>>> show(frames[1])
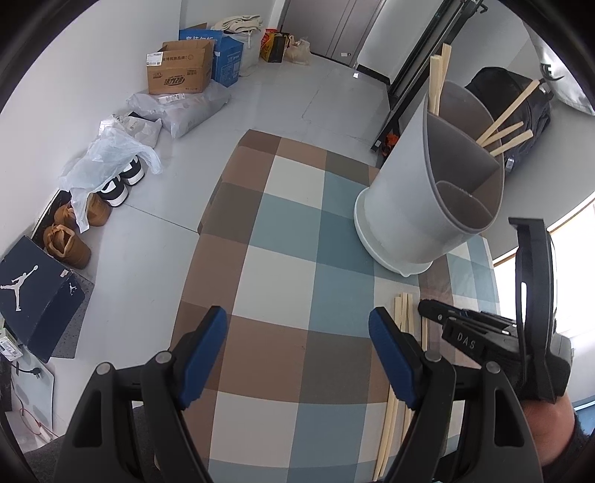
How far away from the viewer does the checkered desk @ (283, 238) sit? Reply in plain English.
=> Roughly 7.7 in from the viewpoint.
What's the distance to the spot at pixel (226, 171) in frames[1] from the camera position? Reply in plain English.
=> The depth is 8.4 in.
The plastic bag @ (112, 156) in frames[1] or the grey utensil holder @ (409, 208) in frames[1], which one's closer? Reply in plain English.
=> The grey utensil holder is closer to the camera.
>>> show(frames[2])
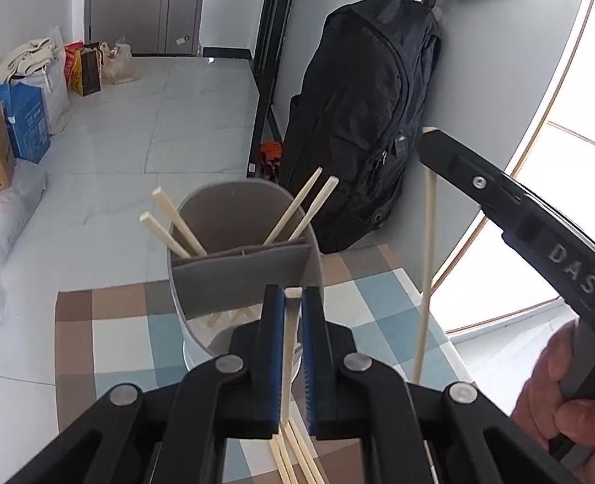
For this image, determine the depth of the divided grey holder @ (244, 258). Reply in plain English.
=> Around 8.8 in.
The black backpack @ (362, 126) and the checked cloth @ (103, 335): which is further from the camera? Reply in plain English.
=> That would be the black backpack.
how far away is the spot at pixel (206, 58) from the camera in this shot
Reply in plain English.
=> Looks like 75.3 in.
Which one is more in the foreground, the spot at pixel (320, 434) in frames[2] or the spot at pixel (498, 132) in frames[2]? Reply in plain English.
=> It looks like the spot at pixel (320, 434) in frames[2] is nearer.
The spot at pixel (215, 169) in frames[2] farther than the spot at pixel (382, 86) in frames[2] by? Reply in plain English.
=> Looks like 29.9 in.
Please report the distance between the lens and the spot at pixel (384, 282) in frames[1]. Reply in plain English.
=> The spot at pixel (384, 282) in frames[1] sits about 8.2 in away.
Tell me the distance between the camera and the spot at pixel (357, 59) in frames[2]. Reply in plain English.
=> It's roughly 16.4 in from the lens.
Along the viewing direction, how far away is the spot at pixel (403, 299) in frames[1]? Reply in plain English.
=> Looks like 8.0 in.
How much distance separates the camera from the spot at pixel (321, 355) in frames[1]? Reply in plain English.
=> 6.4 in or so.
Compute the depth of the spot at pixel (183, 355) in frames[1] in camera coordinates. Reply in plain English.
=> 2.8 in from the camera.
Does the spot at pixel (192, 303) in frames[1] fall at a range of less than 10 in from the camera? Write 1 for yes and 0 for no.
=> 1
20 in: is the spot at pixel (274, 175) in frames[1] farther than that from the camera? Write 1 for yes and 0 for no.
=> 0
